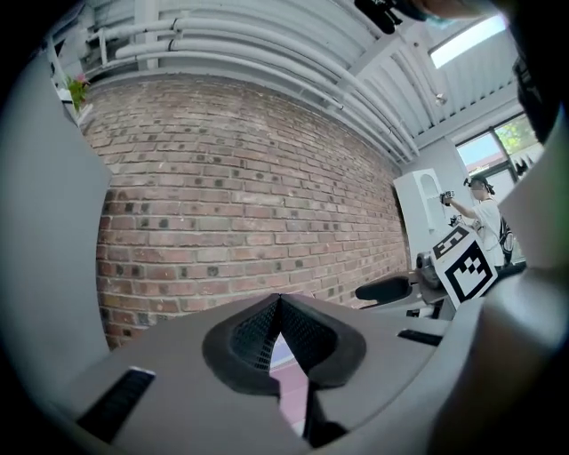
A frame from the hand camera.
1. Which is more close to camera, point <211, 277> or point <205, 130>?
Point <211, 277>.
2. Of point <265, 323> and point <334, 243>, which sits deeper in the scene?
Point <334, 243>.
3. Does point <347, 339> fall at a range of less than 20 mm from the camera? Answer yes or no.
No.
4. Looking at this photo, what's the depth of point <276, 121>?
Roughly 745 mm.
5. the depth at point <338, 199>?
Roughly 818 mm.
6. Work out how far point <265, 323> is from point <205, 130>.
Roughly 804 mm.
